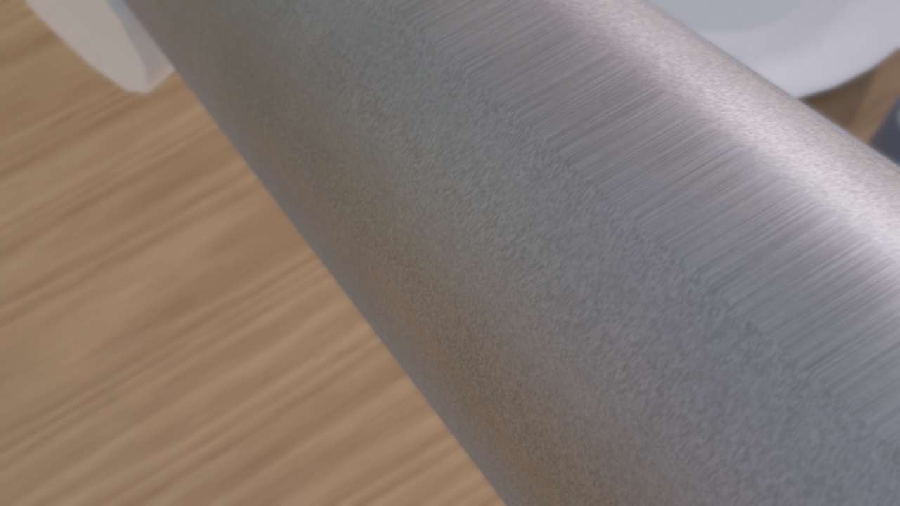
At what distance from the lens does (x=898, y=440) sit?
0.134 meters

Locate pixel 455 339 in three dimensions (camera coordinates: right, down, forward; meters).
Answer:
(0.001, 0.011, 0.186)

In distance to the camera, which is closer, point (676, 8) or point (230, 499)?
point (230, 499)

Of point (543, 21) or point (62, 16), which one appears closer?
point (543, 21)

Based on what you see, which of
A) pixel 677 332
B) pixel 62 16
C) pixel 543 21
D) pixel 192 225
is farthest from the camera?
pixel 192 225

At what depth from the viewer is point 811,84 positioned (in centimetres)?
51.1

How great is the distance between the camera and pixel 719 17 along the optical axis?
21.30 inches

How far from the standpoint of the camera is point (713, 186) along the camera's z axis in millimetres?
168

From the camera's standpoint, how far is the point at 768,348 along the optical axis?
148mm

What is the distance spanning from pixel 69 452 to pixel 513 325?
341 mm

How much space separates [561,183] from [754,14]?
15.22 inches

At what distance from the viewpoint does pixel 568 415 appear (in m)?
0.165

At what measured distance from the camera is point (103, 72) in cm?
40.1

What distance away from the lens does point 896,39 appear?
51.8 centimetres

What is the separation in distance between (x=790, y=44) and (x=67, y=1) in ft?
0.914

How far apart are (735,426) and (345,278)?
9.0 cm

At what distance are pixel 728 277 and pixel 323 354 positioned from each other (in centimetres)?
34.9

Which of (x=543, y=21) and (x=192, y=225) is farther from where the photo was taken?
(x=192, y=225)

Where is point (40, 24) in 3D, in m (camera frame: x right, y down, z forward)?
(-0.155, -0.087, 0.541)

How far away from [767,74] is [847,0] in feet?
0.166

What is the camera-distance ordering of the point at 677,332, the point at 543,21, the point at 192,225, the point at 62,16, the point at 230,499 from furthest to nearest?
the point at 192,225
the point at 230,499
the point at 62,16
the point at 543,21
the point at 677,332

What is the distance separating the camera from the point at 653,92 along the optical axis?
0.184 m

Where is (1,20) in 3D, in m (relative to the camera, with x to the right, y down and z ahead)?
(-0.170, -0.089, 0.541)
